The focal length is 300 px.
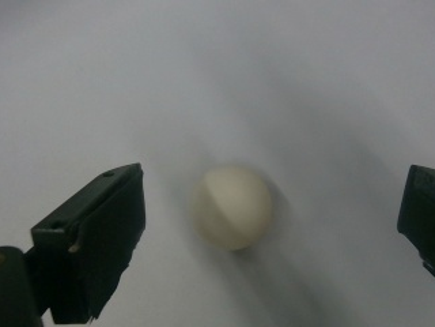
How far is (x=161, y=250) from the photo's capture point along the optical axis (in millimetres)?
158

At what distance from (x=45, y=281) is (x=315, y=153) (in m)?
0.140

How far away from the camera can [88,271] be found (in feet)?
0.217

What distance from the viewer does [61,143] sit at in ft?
0.585

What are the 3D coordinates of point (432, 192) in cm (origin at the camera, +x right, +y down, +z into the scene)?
(5.6, 0.8, 7.2)

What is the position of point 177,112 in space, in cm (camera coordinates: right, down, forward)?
(-2.3, -3.0, 17.9)

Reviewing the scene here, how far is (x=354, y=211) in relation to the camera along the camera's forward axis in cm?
15.6

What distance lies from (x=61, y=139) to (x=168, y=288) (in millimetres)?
104

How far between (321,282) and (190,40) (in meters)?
0.163

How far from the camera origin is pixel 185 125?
0.176 m

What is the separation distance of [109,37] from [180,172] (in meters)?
0.103

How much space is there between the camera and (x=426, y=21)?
0.186m

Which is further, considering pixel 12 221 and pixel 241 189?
pixel 12 221

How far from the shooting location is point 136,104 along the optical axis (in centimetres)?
18.2

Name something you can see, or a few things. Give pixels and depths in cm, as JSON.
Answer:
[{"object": "small white ball", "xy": [230, 207], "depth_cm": 12.5}]

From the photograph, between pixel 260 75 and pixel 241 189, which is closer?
pixel 241 189

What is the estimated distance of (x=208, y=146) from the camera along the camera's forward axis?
0.172 m
